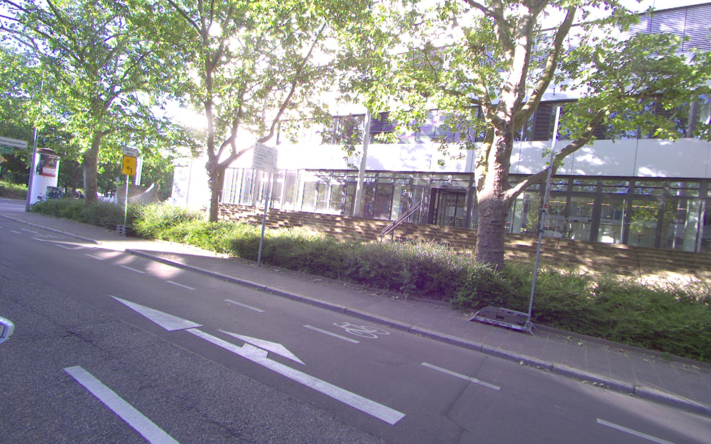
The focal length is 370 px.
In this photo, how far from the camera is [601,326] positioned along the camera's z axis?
272 inches

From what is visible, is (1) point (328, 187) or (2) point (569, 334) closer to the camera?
(2) point (569, 334)

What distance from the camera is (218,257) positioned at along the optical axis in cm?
1207

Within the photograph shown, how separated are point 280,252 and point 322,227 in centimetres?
795

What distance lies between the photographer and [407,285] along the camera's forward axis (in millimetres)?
8738

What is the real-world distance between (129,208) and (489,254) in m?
14.9

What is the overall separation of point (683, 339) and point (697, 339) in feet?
0.63

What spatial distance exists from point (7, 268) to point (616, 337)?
37.1 ft

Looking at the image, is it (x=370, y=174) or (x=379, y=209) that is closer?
(x=370, y=174)

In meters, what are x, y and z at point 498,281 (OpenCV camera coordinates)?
(2.98, 1.01, 7.69)

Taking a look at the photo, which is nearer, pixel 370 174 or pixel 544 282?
pixel 544 282

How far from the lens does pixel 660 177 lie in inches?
654

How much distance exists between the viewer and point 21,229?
14.1 meters

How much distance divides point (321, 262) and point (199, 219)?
25.7ft

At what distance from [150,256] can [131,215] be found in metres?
5.71

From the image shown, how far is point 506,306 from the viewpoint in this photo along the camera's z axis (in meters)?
7.60

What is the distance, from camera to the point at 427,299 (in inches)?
334

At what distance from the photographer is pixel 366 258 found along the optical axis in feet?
31.0

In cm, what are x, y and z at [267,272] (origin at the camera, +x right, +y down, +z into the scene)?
(-251, 110, 1022)

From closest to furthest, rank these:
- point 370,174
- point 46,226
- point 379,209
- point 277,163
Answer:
1. point 277,163
2. point 46,226
3. point 370,174
4. point 379,209

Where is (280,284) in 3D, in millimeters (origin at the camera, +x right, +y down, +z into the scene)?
(-1862, 1235, 8912)

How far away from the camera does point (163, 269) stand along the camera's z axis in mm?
9324

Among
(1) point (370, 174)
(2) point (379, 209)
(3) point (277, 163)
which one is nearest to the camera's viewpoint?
(3) point (277, 163)
